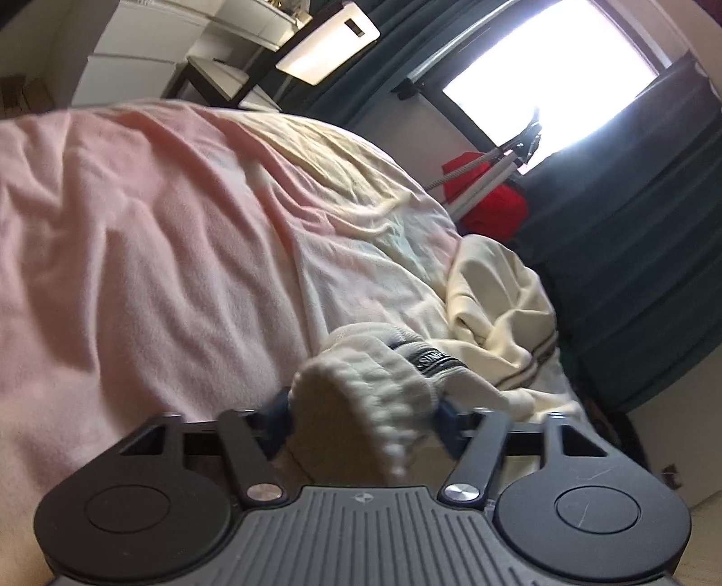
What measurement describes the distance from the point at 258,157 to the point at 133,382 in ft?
0.826

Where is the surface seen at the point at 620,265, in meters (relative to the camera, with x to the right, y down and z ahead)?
(1.303, -0.250, 1.312)

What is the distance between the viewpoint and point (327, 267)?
247 mm

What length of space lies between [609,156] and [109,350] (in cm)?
183.3

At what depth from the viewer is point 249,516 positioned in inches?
2.08

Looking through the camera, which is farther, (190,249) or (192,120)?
(192,120)

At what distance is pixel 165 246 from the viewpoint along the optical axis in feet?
0.509

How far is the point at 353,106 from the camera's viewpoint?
1466 mm

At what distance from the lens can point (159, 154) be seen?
0.609 ft

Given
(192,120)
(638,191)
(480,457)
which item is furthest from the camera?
(638,191)

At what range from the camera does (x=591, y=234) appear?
1329 millimetres

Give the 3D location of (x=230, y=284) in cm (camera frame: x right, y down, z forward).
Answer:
(-7.4, -1.7, 17.9)

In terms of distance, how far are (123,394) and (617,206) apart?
182.7cm

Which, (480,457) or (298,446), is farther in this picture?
(298,446)

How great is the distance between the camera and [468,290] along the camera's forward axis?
1.470 feet

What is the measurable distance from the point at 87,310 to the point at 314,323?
0.132 meters

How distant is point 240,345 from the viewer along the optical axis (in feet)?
0.537
